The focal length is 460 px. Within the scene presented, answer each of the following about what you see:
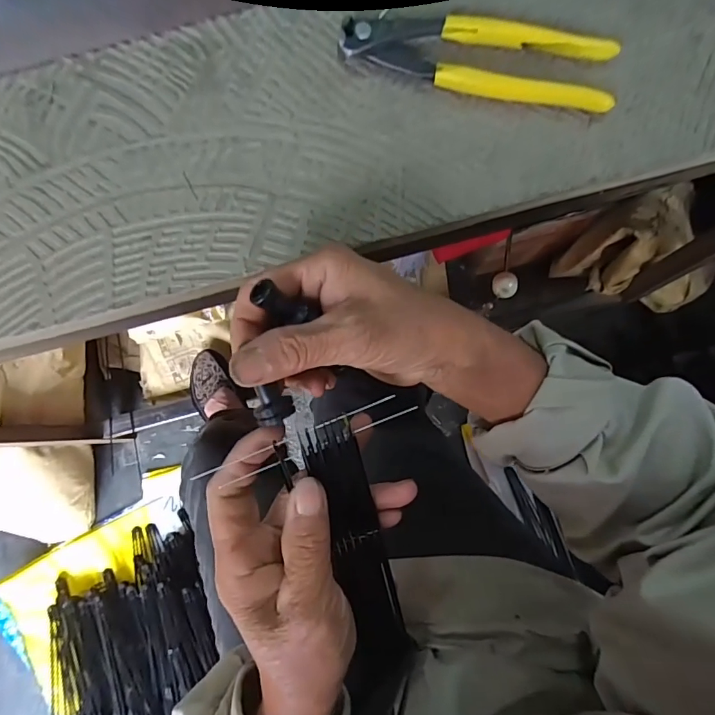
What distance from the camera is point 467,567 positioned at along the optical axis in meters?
0.398

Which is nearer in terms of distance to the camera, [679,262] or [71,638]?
[679,262]

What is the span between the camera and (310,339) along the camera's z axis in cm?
19.5

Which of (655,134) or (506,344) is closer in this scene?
(506,344)

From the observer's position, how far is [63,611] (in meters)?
0.948

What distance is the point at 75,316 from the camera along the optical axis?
0.849 feet

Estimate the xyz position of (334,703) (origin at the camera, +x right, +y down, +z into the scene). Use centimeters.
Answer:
(-1.1, 16.1, 21.3)

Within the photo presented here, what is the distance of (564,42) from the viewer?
10.87 inches

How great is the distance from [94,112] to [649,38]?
348 millimetres

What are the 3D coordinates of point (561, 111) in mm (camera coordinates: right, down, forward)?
(123, -149, 277)

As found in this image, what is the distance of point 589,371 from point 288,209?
19.1 cm

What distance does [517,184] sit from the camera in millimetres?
267

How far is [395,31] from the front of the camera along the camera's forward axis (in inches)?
10.93

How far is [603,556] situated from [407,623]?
202 millimetres

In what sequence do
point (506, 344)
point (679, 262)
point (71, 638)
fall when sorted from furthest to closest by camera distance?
point (71, 638) → point (679, 262) → point (506, 344)

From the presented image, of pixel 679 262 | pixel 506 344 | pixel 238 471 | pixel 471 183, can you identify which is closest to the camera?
pixel 238 471

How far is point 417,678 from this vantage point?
33.8 centimetres

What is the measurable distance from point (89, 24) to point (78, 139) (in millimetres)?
76

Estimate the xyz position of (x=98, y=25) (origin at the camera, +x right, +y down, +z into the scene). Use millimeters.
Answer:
(-162, -207, 286)

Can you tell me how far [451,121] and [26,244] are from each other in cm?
26.1

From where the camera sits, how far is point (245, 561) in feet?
0.662

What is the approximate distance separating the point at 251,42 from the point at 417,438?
342 millimetres

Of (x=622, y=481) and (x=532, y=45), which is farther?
(x=532, y=45)
